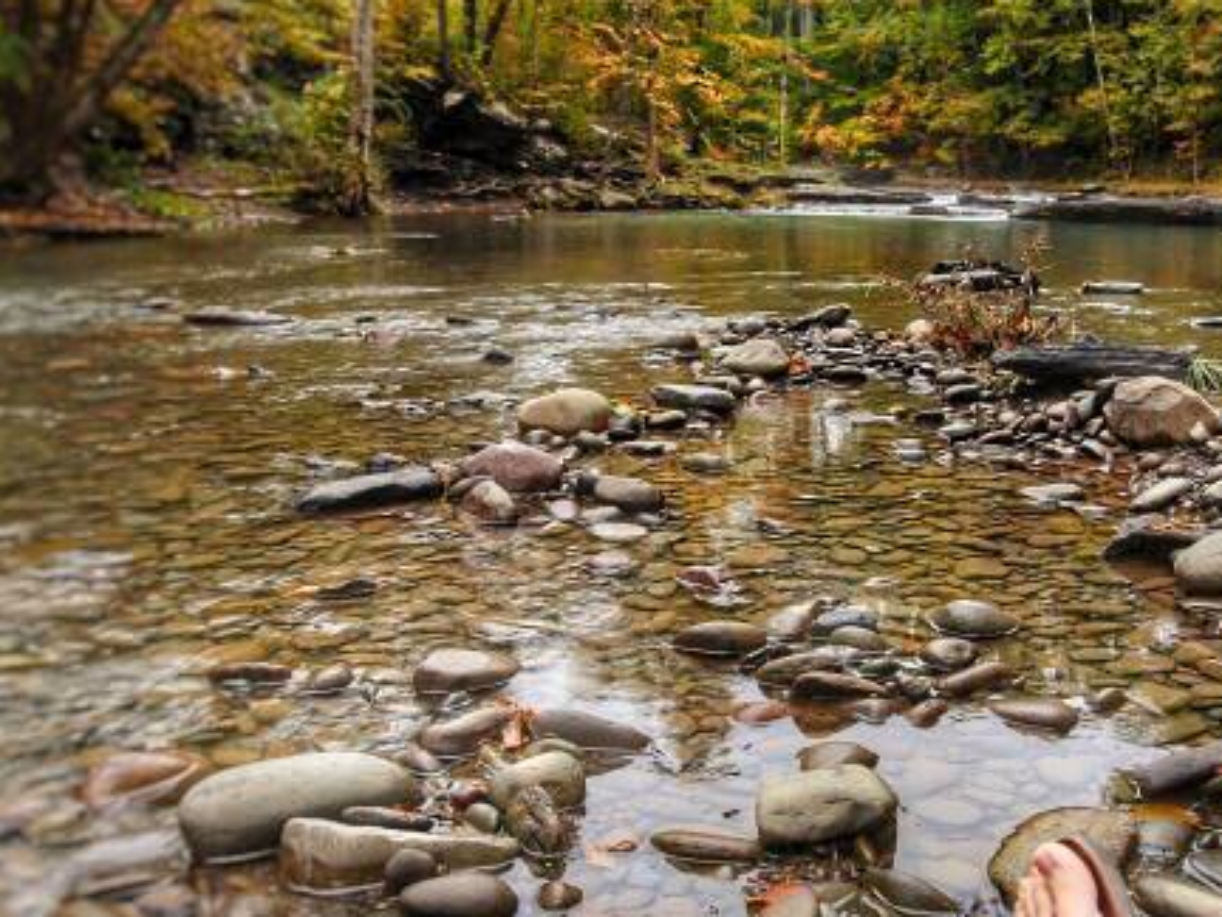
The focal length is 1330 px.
**Question:** depth from camera for the wet stone at pixel (284, 799)
(Unit: mm)
**Answer:** 987

**Question:** What's the camera depth reading for point (838, 825), in mm?
**Answer:** 1030

**Question:** Kindly provide the distance between point (838, 825) and the wet stone at pixel (284, 799). (Unit: mm)
**Answer:** 415

